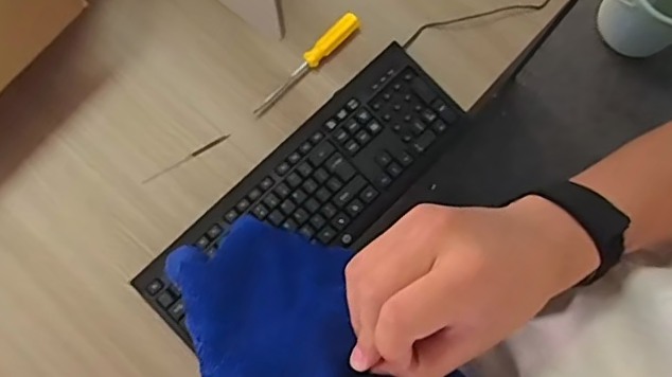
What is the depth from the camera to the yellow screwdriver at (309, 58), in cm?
79.2
